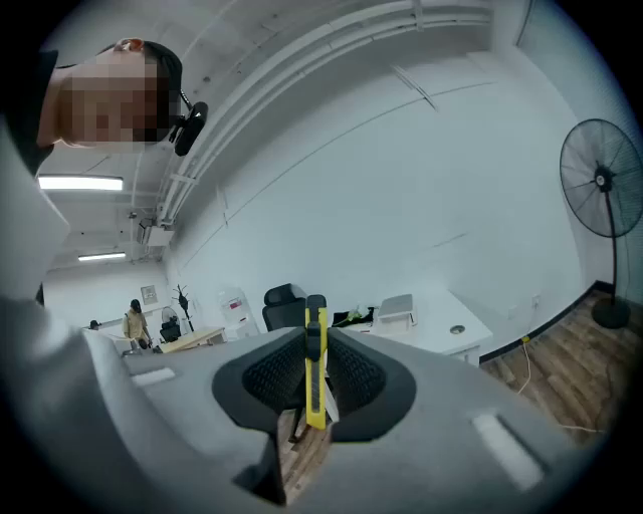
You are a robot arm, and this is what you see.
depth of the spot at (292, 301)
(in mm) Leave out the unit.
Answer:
1313
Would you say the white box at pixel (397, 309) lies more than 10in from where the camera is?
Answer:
yes
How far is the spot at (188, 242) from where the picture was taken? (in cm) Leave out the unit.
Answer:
232.7
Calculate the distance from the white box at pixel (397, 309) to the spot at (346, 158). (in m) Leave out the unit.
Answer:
1.147
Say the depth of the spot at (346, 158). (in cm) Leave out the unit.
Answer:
108.7
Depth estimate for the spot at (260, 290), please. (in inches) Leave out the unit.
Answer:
62.2
